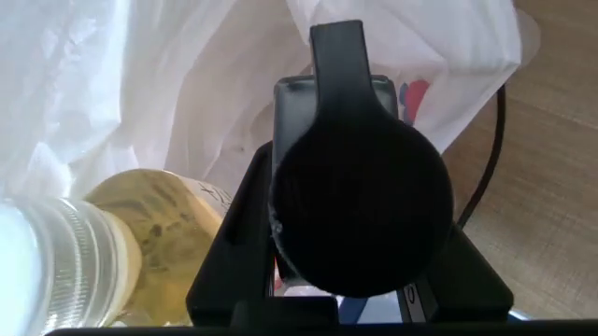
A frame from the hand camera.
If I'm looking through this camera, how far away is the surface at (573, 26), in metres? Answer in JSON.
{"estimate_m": 0.226}
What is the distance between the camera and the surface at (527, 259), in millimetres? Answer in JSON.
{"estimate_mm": 191}
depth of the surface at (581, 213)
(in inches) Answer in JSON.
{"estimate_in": 7.5}
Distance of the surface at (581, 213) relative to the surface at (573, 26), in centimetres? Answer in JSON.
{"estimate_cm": 14.1}
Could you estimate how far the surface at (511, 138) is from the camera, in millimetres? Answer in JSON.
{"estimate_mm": 213}
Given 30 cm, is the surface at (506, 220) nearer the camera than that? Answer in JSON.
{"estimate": true}
